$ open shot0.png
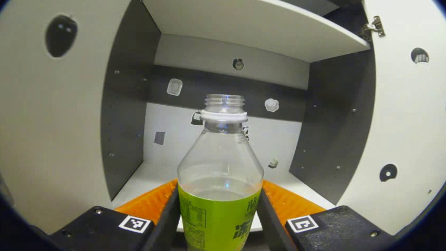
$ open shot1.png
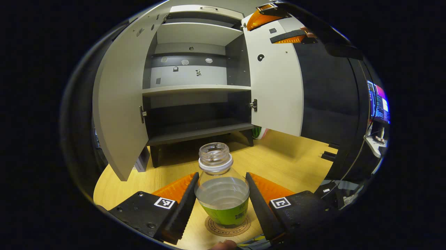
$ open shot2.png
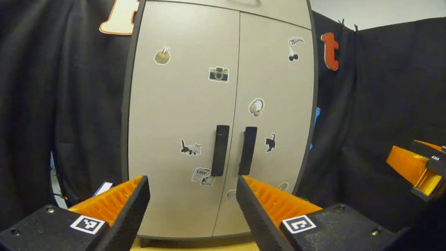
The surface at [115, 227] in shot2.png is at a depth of 7 cm.
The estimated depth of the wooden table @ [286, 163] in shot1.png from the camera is 39 cm.
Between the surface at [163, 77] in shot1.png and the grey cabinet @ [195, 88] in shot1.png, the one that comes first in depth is the grey cabinet @ [195, 88] in shot1.png.
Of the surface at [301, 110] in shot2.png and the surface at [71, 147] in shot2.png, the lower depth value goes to the surface at [301, 110] in shot2.png.
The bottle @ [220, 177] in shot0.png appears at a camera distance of 10 cm.
